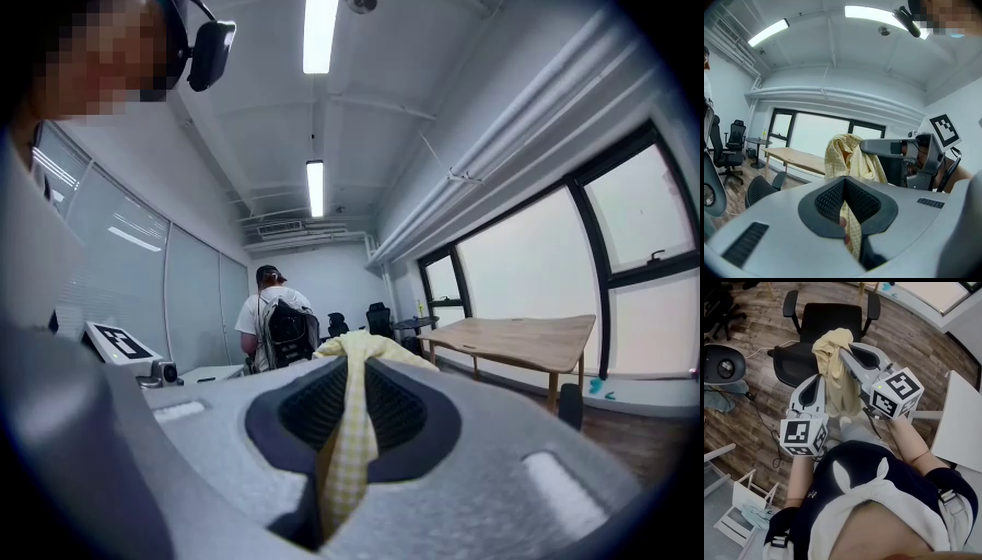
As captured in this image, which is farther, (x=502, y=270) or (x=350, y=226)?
(x=350, y=226)

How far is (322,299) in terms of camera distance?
154.12 inches

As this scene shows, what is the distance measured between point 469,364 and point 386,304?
2311 millimetres

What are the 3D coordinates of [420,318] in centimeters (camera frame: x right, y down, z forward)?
(130.7, 80.6, 295.1)

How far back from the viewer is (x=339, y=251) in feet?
13.955

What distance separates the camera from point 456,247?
92.16 inches

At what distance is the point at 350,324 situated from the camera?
386.0 centimetres

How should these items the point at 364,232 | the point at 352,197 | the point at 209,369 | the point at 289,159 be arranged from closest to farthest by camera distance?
the point at 209,369 < the point at 289,159 < the point at 352,197 < the point at 364,232

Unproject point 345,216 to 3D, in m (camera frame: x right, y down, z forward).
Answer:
(-0.167, -1.551, 4.095)

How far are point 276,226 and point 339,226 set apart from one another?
4.879 feet

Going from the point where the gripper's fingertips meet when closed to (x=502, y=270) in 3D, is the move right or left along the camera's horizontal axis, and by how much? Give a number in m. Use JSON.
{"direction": "right", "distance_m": 1.878}

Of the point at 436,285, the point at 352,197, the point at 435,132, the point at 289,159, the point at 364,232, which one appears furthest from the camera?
the point at 364,232

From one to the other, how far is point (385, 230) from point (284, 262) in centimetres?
262.7

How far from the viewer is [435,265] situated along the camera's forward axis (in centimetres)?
294.1

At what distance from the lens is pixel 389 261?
400.5 centimetres

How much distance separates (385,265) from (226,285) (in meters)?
3.488

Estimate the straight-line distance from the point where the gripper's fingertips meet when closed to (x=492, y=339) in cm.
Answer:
153.0

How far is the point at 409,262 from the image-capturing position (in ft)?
10.976

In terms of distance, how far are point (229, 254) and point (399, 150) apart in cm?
368.8

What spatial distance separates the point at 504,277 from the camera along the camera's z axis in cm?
161.0

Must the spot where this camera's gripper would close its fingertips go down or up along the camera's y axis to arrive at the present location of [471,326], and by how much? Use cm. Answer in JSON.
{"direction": "down", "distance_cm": 50.2}

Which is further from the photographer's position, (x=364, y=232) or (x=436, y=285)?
(x=364, y=232)

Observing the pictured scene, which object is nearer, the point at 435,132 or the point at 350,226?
the point at 435,132

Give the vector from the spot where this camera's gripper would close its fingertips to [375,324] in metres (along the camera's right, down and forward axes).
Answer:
(0.550, 1.053, 3.510)

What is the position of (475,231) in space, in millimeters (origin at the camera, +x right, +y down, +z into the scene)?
(1706, -617, 1909)

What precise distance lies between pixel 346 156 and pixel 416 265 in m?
2.498

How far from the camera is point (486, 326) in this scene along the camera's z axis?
1375 mm
